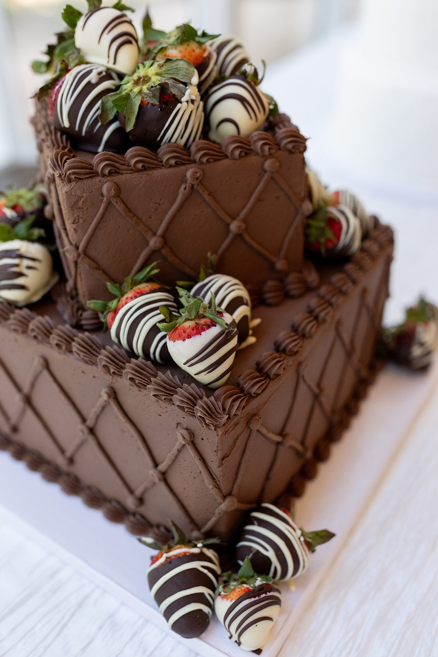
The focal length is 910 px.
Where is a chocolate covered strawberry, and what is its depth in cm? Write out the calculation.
Location: (183, 583)
Edges: (173, 522), (191, 638)
Size in pixels = √((191 - 173)² + (638 - 522)²) = 117 px
Actual size ≈ 5.8 cm
Depth = focal length · actual size / size in pixels = 910 · 5.8 / 117 = 45.1 cm
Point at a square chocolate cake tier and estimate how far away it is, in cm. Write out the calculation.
Location: (178, 208)
Edges: (48, 208), (310, 208)
Size in pixels = 310 - 48 = 262 px
Actual size ≈ 13.4 cm
Depth = focal length · actual size / size in pixels = 910 · 13.4 / 262 = 46.5 cm
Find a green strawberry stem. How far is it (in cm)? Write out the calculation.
Location: (147, 88)
Edges: (99, 115), (192, 64)
Size in pixels = √((192 - 99)² + (115 - 64)²) = 106 px
Actual size ≈ 5.1 cm
Depth = focal length · actual size / size in pixels = 910 · 5.1 / 106 = 43.8 cm
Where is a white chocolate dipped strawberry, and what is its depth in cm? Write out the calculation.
Location: (201, 339)
Edges: (178, 288), (224, 382)
Size in pixels = √((224 - 178)² + (382 - 288)²) = 105 px
Actual size ≈ 4.9 cm
Depth = focal length · actual size / size in pixels = 910 · 4.9 / 105 = 42.5 cm
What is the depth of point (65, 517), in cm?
51.5
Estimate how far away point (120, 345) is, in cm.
46.1
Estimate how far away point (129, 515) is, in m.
0.508
